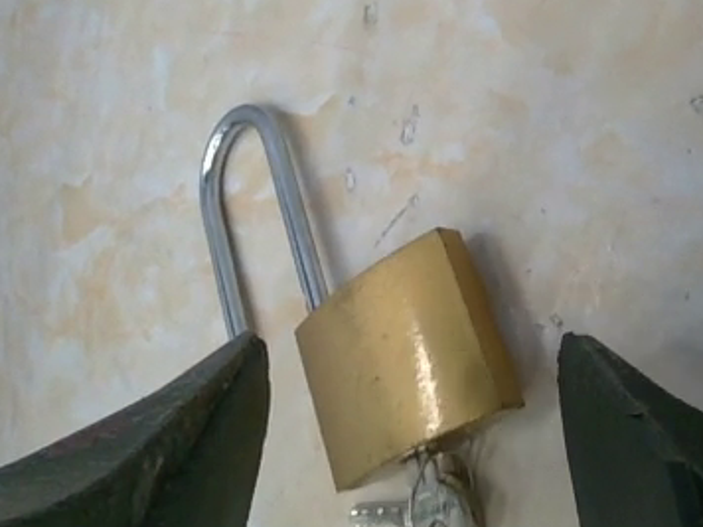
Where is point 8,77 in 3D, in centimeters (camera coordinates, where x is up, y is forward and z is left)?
(9.3, 40.5, 17.1)

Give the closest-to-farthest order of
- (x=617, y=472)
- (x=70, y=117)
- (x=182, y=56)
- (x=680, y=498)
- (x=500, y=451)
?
(x=680, y=498) → (x=617, y=472) → (x=500, y=451) → (x=182, y=56) → (x=70, y=117)

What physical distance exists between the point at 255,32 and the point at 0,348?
21.8 centimetres

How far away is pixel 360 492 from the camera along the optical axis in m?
0.207

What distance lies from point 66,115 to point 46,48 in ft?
0.147

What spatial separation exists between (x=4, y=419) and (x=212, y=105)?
0.197m

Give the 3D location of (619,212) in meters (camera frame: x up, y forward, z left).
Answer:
(0.011, 0.158, -0.057)

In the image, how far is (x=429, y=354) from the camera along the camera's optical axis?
17.3 centimetres

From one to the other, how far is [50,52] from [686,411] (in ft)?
1.152

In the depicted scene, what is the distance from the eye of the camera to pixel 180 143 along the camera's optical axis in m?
0.285

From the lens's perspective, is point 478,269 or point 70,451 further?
point 478,269

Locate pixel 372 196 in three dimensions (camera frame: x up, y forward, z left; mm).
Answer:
(18, 212, -6)

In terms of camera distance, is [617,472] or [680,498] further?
[617,472]

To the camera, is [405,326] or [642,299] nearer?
[642,299]

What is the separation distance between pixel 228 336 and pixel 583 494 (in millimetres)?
151

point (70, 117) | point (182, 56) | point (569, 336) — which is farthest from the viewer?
point (70, 117)

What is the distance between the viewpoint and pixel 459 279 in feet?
0.566

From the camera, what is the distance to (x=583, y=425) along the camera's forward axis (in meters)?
0.126

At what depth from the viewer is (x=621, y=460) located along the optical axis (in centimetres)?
10.2

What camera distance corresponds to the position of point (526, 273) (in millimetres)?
174

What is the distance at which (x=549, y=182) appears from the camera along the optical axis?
171mm

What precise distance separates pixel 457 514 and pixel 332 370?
0.155 feet

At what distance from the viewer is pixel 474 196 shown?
18.6cm
